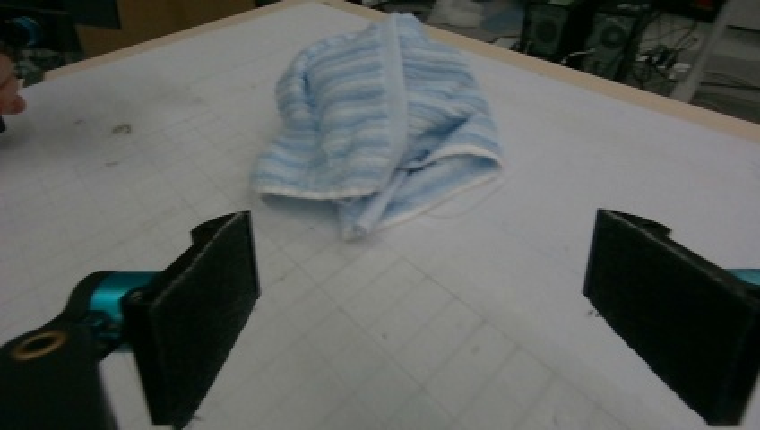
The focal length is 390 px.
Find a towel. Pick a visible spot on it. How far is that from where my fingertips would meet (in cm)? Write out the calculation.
Where the fingertips would meet: at (410, 237), depth ≈ 11.2 cm
Towel: at (377, 115), depth ≈ 24.3 cm
Forward = object depth - fingertip depth = 24.3 - 11.2 = 13.1 cm
Right of the fingertips ≈ -1.0 cm
Down from the fingertips ≈ -6.8 cm
Total distance = √(forward² + right² + down²) = √(13.1² + (-1.0)² + (-6.8)²) = 14.8 cm
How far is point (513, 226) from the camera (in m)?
0.241
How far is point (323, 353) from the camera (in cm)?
18.7
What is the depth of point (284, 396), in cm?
17.4
